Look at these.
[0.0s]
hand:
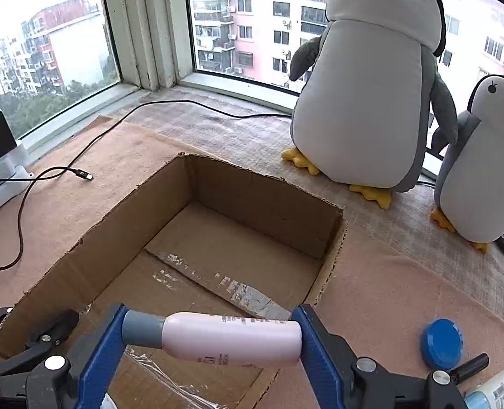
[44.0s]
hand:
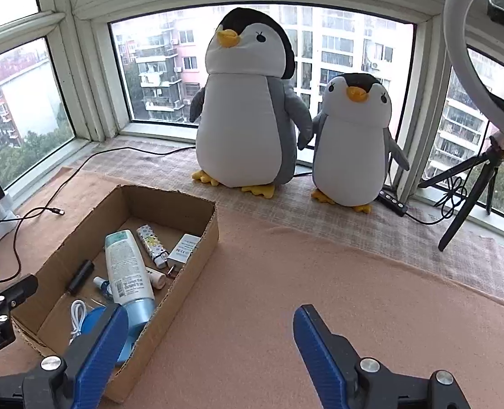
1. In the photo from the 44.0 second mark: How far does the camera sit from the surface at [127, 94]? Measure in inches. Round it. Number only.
25
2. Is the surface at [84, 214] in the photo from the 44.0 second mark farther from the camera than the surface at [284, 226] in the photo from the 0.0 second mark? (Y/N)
Y.
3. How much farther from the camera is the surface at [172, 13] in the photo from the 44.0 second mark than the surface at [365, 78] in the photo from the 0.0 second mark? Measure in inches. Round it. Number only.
8
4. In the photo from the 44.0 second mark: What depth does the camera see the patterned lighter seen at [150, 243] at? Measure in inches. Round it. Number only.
14
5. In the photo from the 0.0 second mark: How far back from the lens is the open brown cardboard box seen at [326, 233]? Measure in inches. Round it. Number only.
9
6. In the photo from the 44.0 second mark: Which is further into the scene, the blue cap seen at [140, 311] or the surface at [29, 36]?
surface at [29, 36]
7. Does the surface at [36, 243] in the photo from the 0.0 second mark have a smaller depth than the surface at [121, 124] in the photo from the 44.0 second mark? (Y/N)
Y.
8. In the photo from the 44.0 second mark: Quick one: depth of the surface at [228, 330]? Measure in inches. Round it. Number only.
11
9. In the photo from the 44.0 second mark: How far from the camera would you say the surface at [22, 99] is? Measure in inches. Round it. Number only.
18
